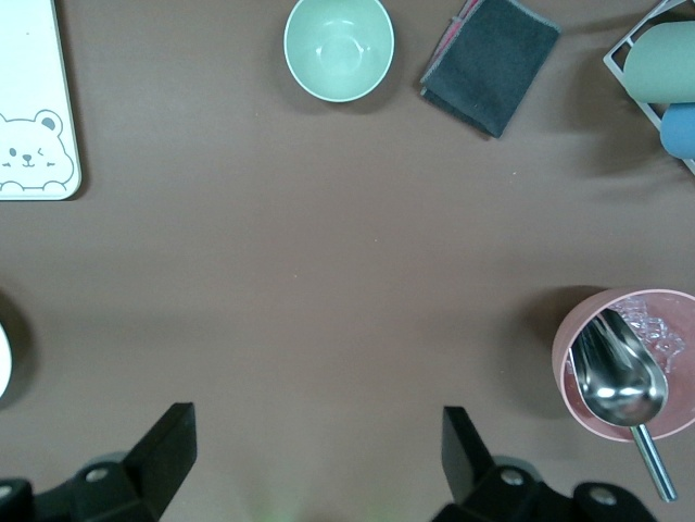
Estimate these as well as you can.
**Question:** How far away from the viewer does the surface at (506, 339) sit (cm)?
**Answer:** Roughly 58.2 cm.

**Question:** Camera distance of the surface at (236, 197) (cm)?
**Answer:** Roughly 54.6 cm.

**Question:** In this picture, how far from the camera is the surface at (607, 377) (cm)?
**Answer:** Roughly 52.0 cm.

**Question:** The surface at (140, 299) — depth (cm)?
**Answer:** Roughly 58.0 cm.

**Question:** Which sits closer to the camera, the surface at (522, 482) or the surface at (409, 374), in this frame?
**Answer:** The surface at (522, 482).

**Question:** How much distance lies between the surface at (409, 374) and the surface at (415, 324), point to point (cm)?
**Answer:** Roughly 7.6 cm.

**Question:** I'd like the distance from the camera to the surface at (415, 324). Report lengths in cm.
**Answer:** Roughly 58.0 cm.

